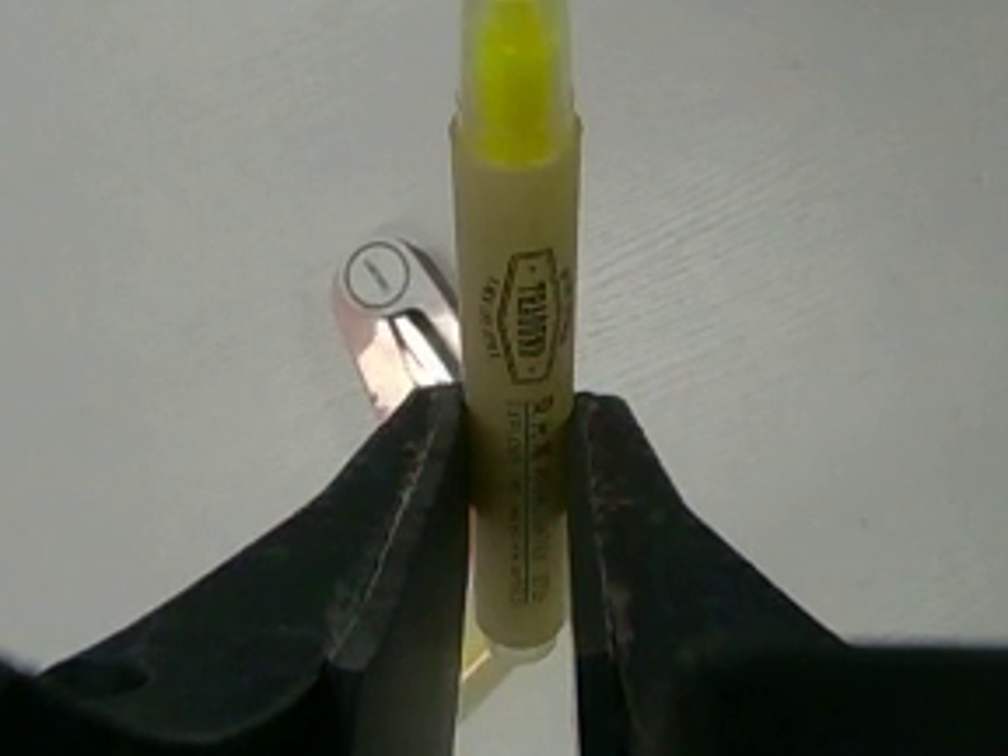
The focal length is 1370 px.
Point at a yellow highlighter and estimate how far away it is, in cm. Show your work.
Pixel: (512, 141)
Edge pixels: (456, 246), (575, 246)
Apparent size = 575 − 456 = 119 px
Real size ≈ 1.0 cm
Depth = focal length × real size / apparent size = 1370 × 1.0 / 119 = 11.5 cm
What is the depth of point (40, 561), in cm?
45.7
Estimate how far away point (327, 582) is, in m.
0.089
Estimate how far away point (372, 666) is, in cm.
7.5
